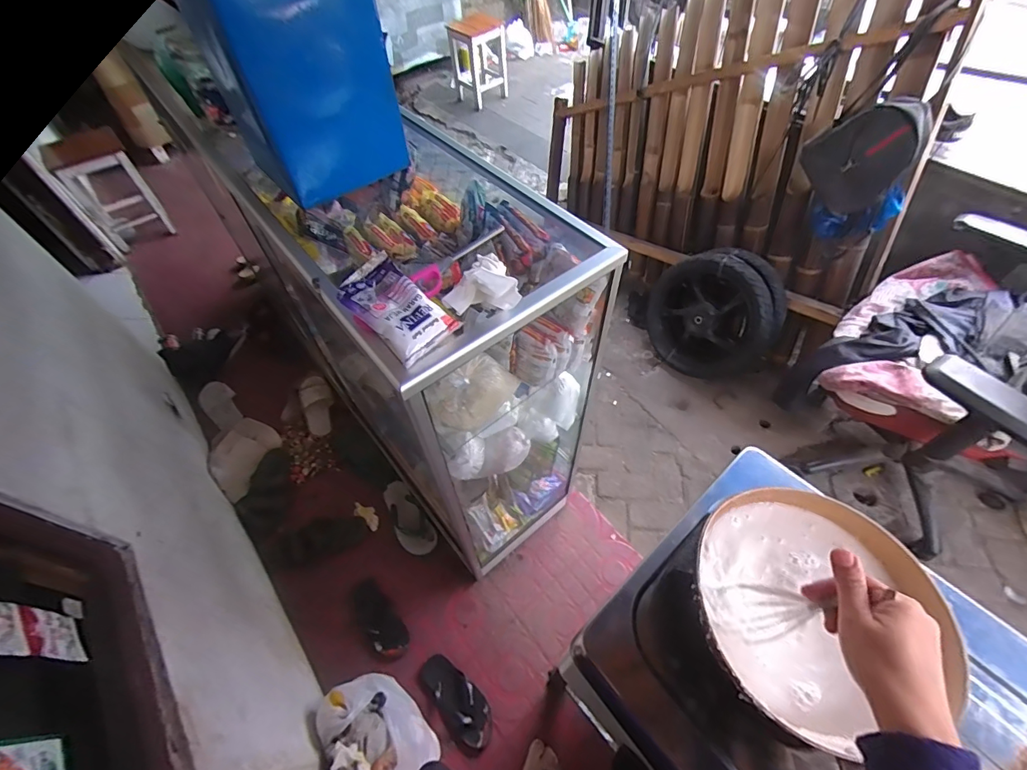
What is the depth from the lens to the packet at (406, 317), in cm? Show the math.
Edge pixels: (355, 270), (434, 347)
Physical size across the line of sight ≈ 13.4 cm
Size in the image = √((434 - 355)² + (347 - 270)²) = 110 px
Focal length ≈ 440 px
Distance from the camera = focal length · physical size / size in the image = 440 · 13.4 / 110 = 53.6 cm
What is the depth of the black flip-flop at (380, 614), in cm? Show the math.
Edge pixels: (357, 583), (399, 657)
Physical size across the line of sight ≈ 24.2 cm
Size in the image = √((399 - 357)² + (657 - 583)²) = 85 px
Distance from the camera = focal length · physical size / size in the image = 440 · 24.2 / 85 = 125.3 cm
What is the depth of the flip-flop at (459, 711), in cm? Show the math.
Edge pixels: (431, 655), (486, 748)
Physical size across the line of sight ≈ 27.6 cm
Size in the image = √((486 - 431)² + (748 - 655)²) = 108 px
Distance from the camera = focal length · physical size / size in the image = 440 · 27.6 / 108 = 112.4 cm
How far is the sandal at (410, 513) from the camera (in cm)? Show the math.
Edge pixels: (387, 485), (428, 553)
Physical size across the line of sight ≈ 25.4 cm
Size in the image = √((428 - 387)² + (553 - 485)²) = 79 px
Distance from the camera = focal length · physical size / size in the image = 440 · 25.4 / 79 = 141.5 cm
